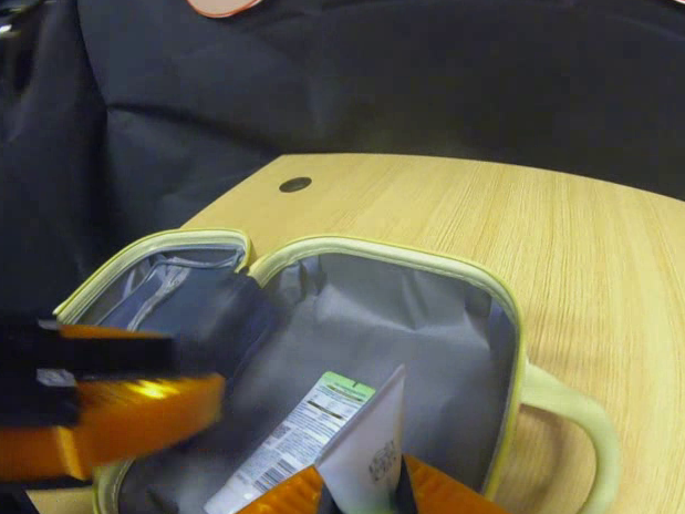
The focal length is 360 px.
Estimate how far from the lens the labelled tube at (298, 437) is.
21.4cm
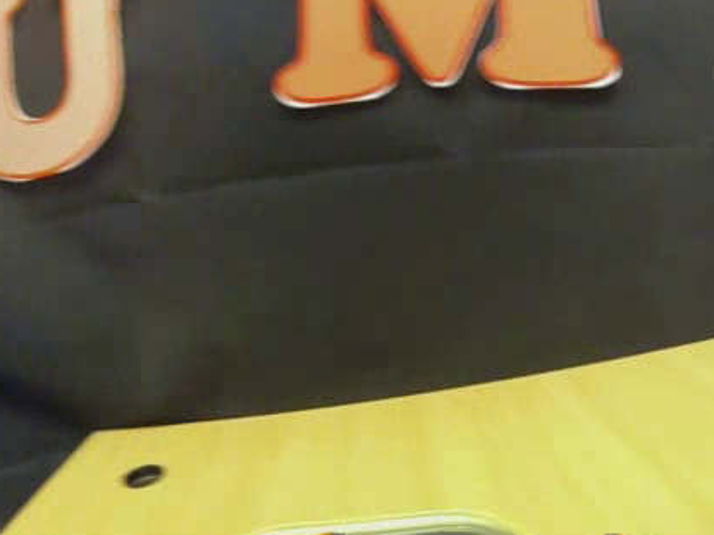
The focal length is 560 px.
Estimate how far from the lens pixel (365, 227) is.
27.3cm
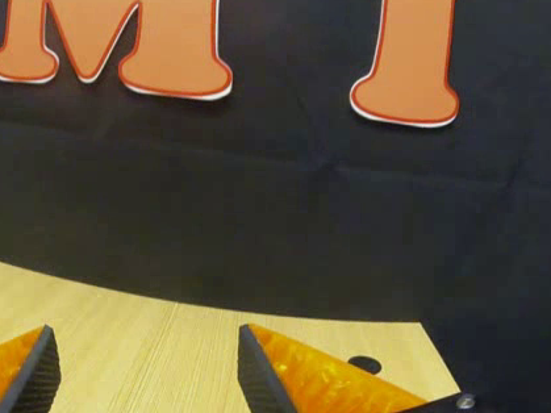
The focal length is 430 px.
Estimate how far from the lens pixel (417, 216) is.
58.8cm
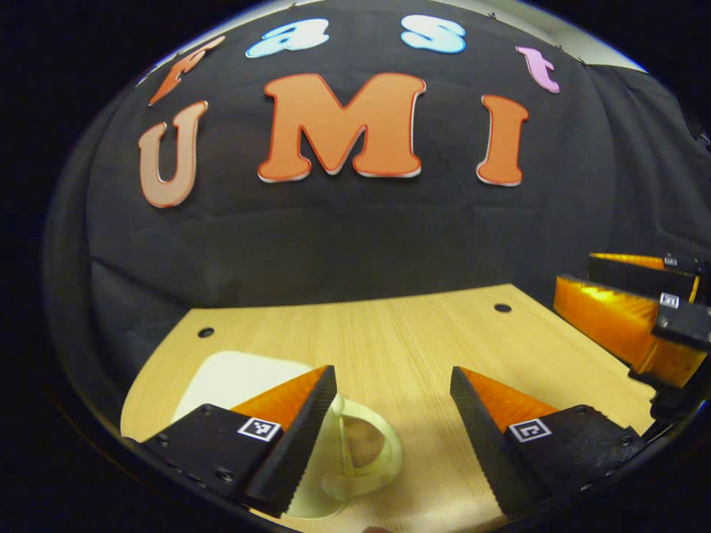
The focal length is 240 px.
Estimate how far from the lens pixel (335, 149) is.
36.4cm
